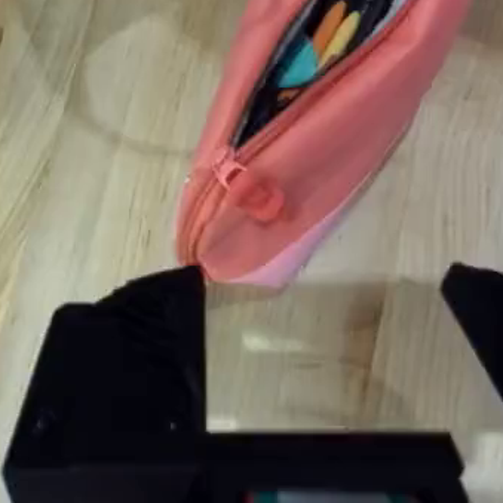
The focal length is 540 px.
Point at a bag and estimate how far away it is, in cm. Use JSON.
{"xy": [355, 146], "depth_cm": 26.0}
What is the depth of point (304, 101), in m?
0.24
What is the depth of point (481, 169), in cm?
30.7
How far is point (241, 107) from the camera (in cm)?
25.2
